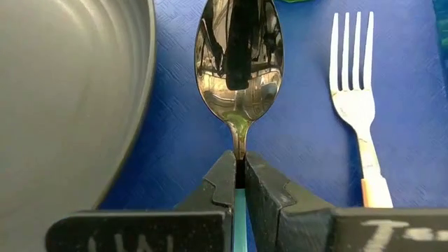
The segment joining the orange-handled fork @ x=356, y=86 and the spoon @ x=238, y=64 has a length of 82 millimetres.
Measured from the camera, the tray floor @ x=294, y=140 is 136 millimetres away.
Between the spoon @ x=238, y=64 and the orange-handled fork @ x=356, y=86, the one that lies farther from the camera is the orange-handled fork.
As the crow flies, the tray floor @ x=294, y=140 to the light blue handle @ x=239, y=217 is 59 millimetres.
